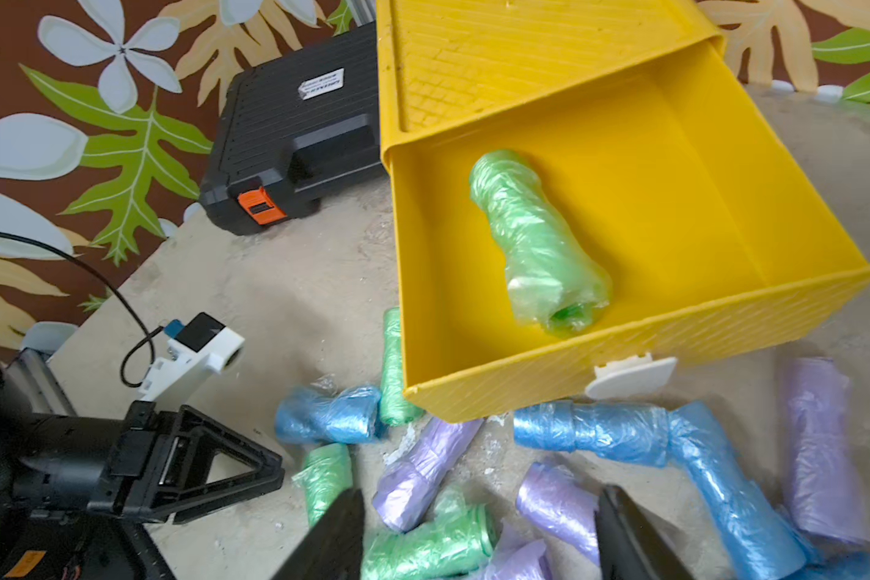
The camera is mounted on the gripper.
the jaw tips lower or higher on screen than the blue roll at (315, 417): Lower.
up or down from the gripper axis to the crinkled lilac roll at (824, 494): Down.
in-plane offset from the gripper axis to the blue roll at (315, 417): Left: 0.149 metres, then down: 0.186 metres.
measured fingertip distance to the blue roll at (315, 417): 0.322 metres.
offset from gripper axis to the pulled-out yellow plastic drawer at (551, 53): Right: 0.040 metres, then up: 0.088 metres.
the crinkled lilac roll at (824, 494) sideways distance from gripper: Right: 0.218 metres.
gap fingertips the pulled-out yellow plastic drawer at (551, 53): 0.224 metres.
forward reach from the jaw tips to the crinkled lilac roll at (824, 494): 0.114 metres.
